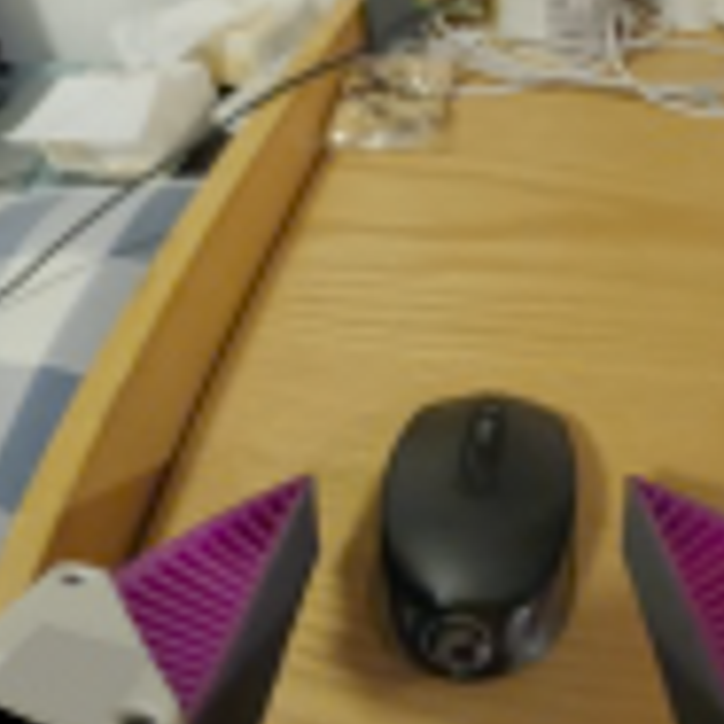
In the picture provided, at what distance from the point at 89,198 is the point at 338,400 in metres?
0.27

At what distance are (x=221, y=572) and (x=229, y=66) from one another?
1.753 ft

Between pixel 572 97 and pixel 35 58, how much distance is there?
77.7 centimetres

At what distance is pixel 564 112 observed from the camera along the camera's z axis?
1.138ft

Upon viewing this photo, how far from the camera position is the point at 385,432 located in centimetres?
25.8

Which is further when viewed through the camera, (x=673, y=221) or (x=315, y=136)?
(x=315, y=136)

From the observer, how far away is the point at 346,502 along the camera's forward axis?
9.65 inches

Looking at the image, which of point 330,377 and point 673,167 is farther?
point 673,167

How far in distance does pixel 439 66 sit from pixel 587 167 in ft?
0.35

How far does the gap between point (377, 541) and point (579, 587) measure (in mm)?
71

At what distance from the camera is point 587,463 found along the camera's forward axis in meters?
0.23

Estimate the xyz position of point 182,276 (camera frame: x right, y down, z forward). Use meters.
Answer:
(-0.070, -0.031, 0.258)

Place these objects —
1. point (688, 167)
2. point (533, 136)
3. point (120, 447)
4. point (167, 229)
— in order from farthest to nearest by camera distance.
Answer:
1. point (167, 229)
2. point (533, 136)
3. point (688, 167)
4. point (120, 447)

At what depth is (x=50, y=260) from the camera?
372mm

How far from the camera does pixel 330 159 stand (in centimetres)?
35.5

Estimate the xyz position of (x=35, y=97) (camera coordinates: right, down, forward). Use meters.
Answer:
(-0.424, -0.305, 0.740)

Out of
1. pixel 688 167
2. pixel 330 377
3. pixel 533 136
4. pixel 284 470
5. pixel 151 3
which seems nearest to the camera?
pixel 284 470

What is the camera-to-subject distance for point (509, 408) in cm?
22.1

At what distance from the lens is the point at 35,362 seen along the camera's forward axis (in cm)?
32.5

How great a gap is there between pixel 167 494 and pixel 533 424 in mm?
142

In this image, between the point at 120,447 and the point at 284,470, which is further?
the point at 284,470

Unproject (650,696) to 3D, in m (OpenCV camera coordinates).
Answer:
(0.084, 0.112, 0.184)

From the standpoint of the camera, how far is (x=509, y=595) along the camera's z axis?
178 millimetres
